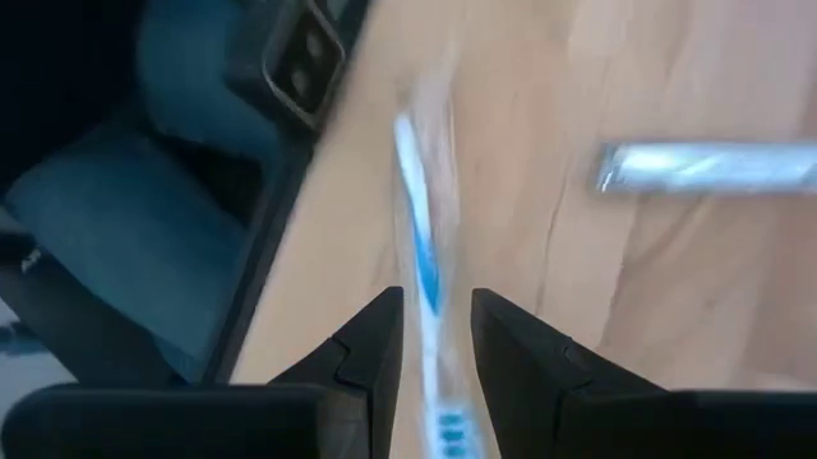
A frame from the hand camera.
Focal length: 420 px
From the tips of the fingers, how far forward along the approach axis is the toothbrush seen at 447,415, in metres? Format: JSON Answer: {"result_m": 0.031}
